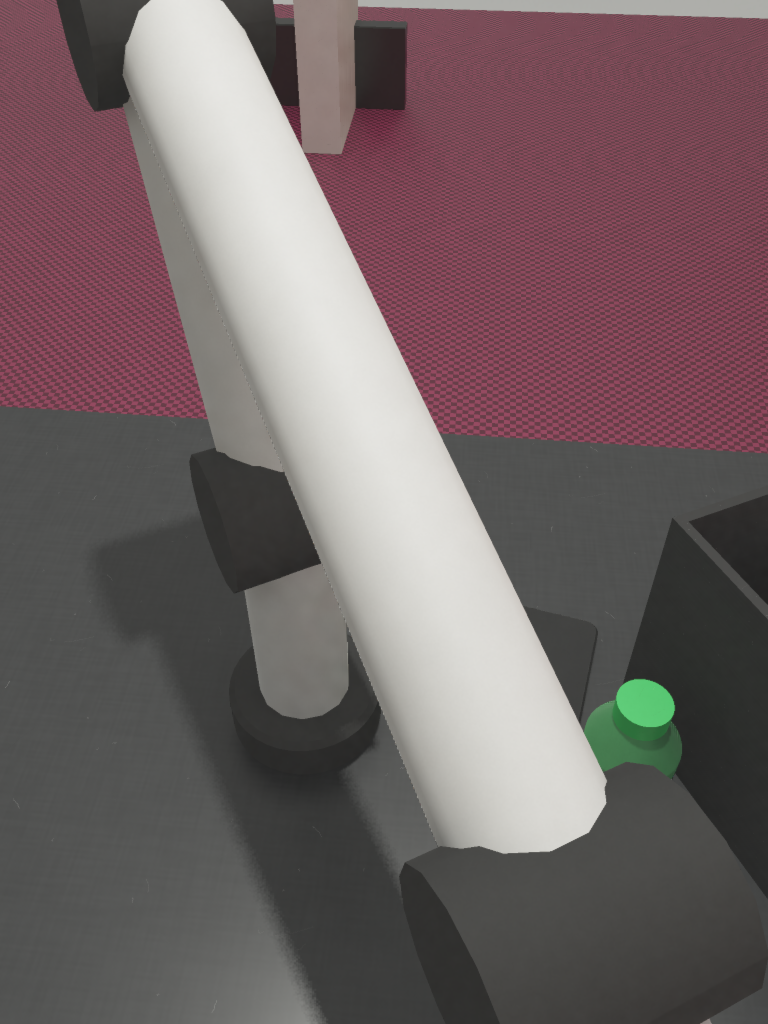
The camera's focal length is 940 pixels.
Query: What's the distance to the point at (708, 745) from the camera position (mm)?
Result: Along the camera's viewing axis, the point at (708, 745) is 548 mm out.
Query: From the camera's point of view, is the point at (170, 96) more than 700 mm away?
Result: No.
Query: Estimate the distance from the camera to the point at (115, 380). (in mm)
Result: The distance between the lens and the point at (115, 380) is 2305 mm.
Query: How far into the scene is the point at (727, 793), counting from the camera (mm)?
Result: The picture puts the point at (727, 793) at a depth of 544 mm.
Query: From the camera, how far is the point at (320, 963) (mm)?
Result: The distance between the lens and the point at (320, 963) is 511 mm.
Query: For this image, is the point at (713, 773) less than 1000 mm away from the camera?
Result: Yes.
Query: What depth would a depth sensor at the camera report for the point at (743, 404) (mm)?
Result: Along the camera's viewing axis, the point at (743, 404) is 2234 mm out.
